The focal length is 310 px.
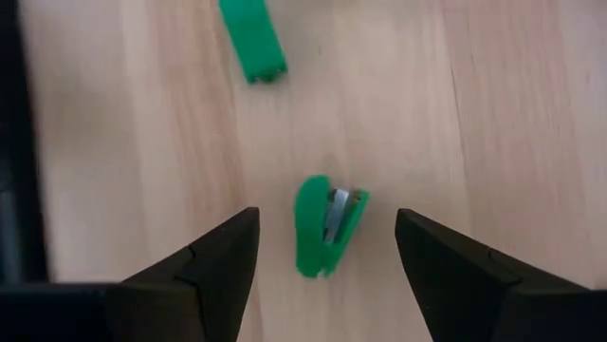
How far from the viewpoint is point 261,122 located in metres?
0.14

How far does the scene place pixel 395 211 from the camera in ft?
0.43

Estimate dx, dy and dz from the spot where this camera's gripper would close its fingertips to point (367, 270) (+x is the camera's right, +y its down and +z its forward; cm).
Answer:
(1.7, 2.4, 2.4)

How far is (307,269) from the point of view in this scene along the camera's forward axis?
0.12 metres

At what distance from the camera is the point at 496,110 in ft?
0.43

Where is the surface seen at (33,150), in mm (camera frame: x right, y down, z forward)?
(-124, -10, 140)

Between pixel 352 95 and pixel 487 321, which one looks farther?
pixel 352 95

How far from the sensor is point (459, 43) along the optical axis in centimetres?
13.1

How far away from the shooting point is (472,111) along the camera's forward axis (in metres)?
0.13

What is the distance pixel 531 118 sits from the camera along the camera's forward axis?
129 mm

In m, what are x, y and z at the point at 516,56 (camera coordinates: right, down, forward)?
(0.091, -0.049, 0.130)

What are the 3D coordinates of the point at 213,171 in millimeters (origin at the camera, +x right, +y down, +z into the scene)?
(-40, 0, 136)

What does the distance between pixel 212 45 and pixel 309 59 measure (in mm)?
44

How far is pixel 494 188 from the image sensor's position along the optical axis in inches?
5.13

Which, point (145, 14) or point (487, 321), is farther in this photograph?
point (145, 14)

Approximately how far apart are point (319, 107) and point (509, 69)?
0.271 ft

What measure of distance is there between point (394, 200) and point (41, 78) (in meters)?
0.17

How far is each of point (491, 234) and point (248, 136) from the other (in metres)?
0.11

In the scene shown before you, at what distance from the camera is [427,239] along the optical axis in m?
0.08

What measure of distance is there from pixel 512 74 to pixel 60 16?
203mm

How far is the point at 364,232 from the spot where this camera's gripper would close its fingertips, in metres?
0.03

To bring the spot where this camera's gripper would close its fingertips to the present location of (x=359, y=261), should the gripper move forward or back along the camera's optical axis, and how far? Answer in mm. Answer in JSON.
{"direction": "forward", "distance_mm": 24}

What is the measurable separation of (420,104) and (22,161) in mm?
180

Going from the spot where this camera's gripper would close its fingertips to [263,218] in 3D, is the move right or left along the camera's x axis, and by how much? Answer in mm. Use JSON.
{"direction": "left", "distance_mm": 28}
